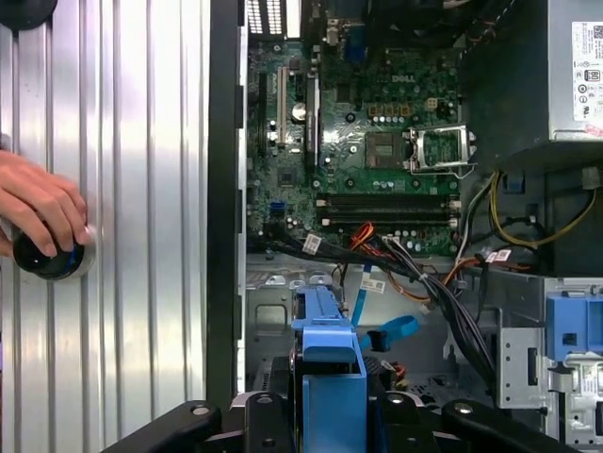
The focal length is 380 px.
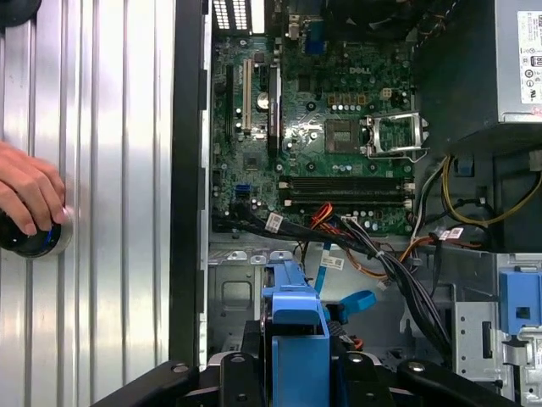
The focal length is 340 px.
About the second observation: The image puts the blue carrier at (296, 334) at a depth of 12.1 centimeters.
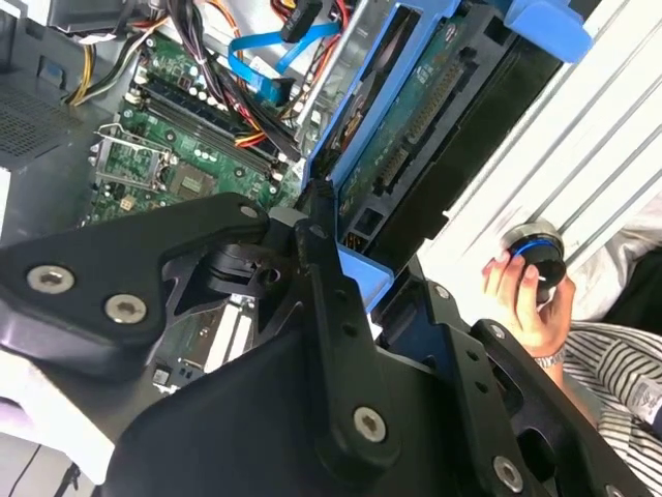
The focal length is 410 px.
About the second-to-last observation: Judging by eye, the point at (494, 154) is 40.0 centimeters from the camera.
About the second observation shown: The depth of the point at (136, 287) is 41.7 centimeters.
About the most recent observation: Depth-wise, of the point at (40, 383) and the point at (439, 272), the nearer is the point at (40, 383).
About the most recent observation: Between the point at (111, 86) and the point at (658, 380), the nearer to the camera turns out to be the point at (111, 86).
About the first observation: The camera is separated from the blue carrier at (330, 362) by 12.1 centimeters.
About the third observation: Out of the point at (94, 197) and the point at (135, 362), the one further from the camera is the point at (94, 197).
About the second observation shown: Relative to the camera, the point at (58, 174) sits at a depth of 41.1 centimeters.
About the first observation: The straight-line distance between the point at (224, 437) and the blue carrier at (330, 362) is 3.9 centimeters.
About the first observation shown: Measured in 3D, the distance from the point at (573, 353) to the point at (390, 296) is 19.1 centimeters.
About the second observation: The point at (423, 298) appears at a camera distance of 31.6 centimeters.
